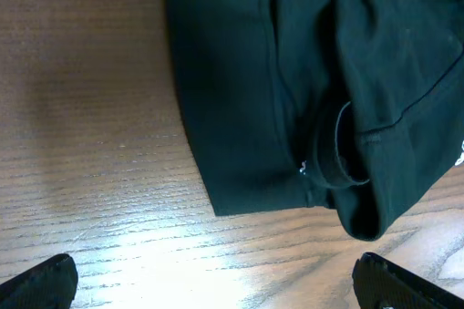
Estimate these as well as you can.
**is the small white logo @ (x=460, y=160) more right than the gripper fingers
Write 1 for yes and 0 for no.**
1

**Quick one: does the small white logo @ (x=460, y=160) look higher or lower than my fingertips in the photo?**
Higher

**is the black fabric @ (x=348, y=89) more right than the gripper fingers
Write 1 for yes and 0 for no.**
1

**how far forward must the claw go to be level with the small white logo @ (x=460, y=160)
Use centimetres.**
About 13.4cm

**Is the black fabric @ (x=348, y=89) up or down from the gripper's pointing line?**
Up

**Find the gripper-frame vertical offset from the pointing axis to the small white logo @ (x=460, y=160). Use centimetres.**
Down by 2.5cm

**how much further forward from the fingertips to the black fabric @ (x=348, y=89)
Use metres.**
About 0.118m

